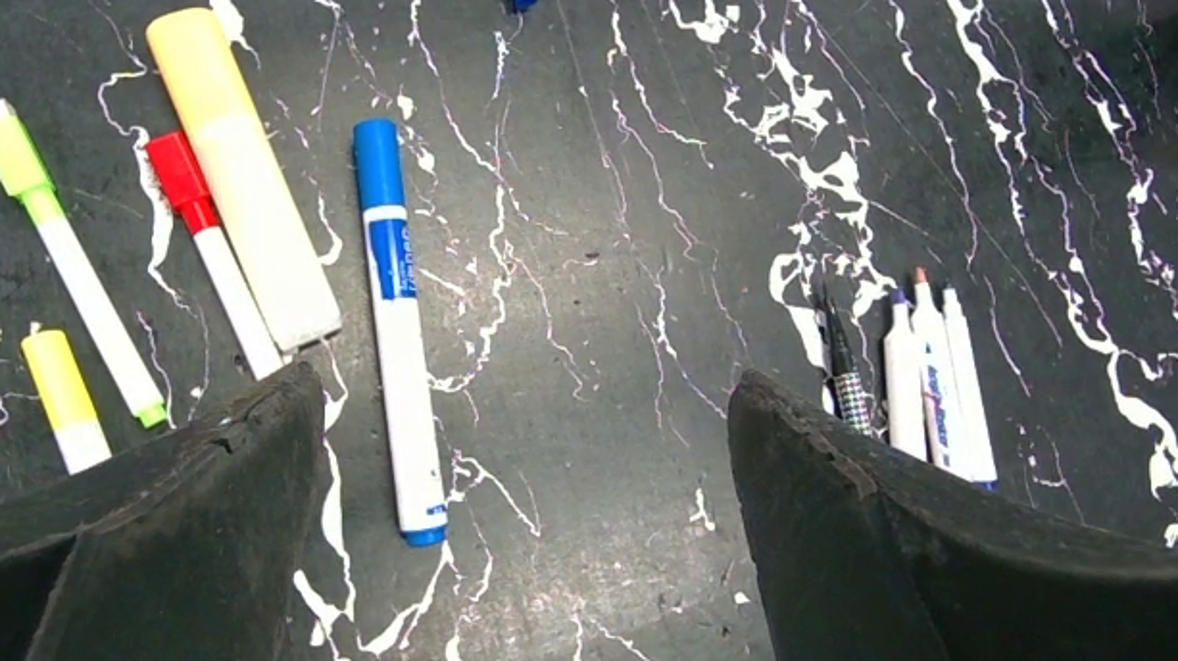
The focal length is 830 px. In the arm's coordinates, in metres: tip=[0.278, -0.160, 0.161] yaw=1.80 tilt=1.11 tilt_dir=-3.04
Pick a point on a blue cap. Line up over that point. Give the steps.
Blue cap: pixel (373, 133)
Spot straight below the gripper: (425, 424)
Error right in the image ≈ -0.021 m
Error up in the image ≈ 0.097 m
Image right, in the arm's axes = (cos(yaw), sin(yaw)) = (cos(1.80), sin(1.80)) = (-0.227, 0.974)
Image up, in the arm's axes = (-sin(yaw), cos(yaw)) = (-0.974, -0.227)
Move = error right × image right + error up × image up = -0.021 × (-0.227, 0.974) + 0.097 × (-0.974, -0.227) = (-0.090, -0.042) m
New position = tip + move = (0.278, -0.160) + (-0.090, -0.042) = (0.188, -0.202) m
Distance to move = √((-0.090)² + (-0.042)²) = 0.099 m
Lined up before the move (within 0.02 m)? 0.099 ≥ 0.02, so no
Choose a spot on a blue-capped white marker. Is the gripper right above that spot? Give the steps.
Blue-capped white marker: pixel (400, 356)
Spot straight below the gripper: (425, 424)
Error right in the image ≈ -0.009 m
Error up in the image ≈ 0.023 m
Image right, in the arm's axes = (cos(yaw), sin(yaw)) = (cos(1.80), sin(1.80)) = (-0.227, 0.974)
Image up, in the arm's axes = (-sin(yaw), cos(yaw)) = (-0.974, -0.227)
Move = error right × image right + error up × image up = -0.009 × (-0.227, 0.974) + 0.023 × (-0.974, -0.227) = (-0.020, -0.014) m
New position = tip + move = (0.278, -0.160) + (-0.020, -0.014) = (0.258, -0.174) m
Distance to move = √((-0.020)² + (-0.014)²) = 0.024 m
Lined up (within 0.02 m)? 0.024 ≥ 0.02, so no
